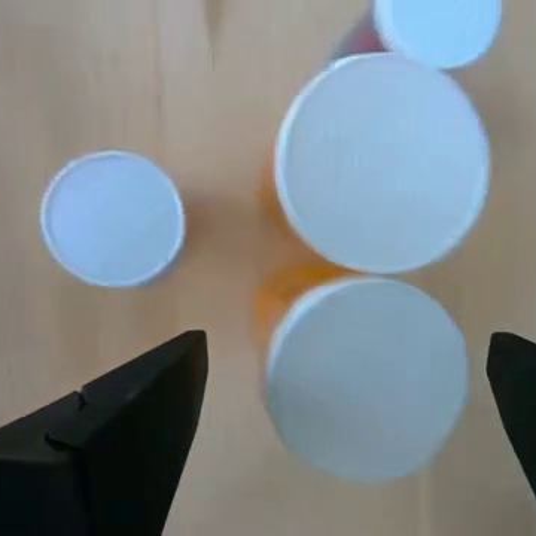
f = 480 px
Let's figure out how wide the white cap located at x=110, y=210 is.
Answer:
~0.9 inches
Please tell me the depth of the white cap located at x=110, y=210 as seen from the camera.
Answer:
~3.3 inches
